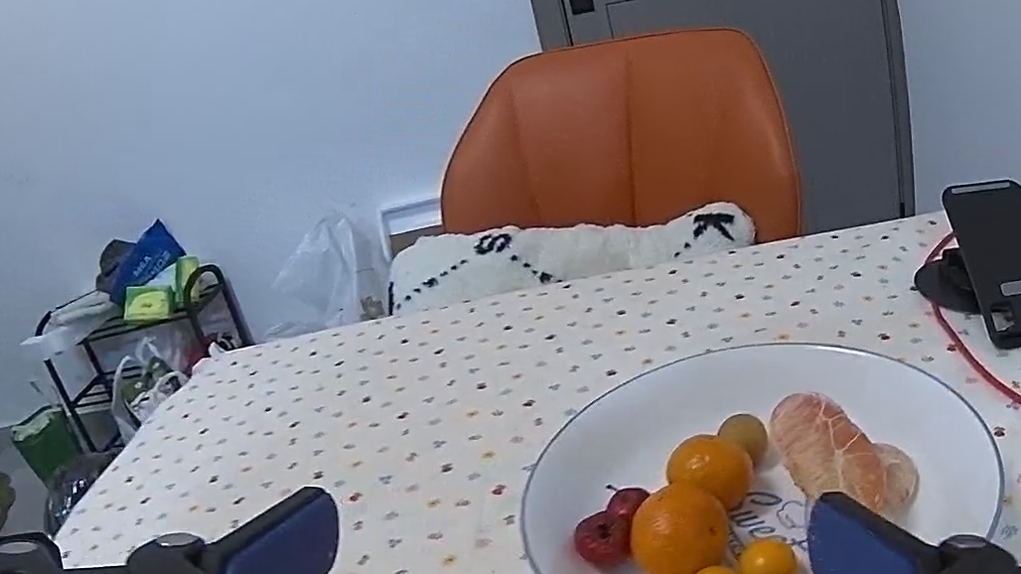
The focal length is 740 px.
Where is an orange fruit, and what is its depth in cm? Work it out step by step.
Position in the image: (677, 529)
Edges: (634, 558), (723, 506)
Size in the image = √((723 - 634)² + (558 - 506)²) = 103 px
Physical size ≈ 4.2 cm
Depth = focal length × physical size / size in the image = 740 × 4.2 / 103 = 30.2 cm
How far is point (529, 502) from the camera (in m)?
0.317
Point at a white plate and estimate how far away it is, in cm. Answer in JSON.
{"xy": [623, 440], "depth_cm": 36.9}
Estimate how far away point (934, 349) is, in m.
0.414
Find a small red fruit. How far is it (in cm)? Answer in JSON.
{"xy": [600, 533], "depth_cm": 30.6}
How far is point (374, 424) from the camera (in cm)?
48.2
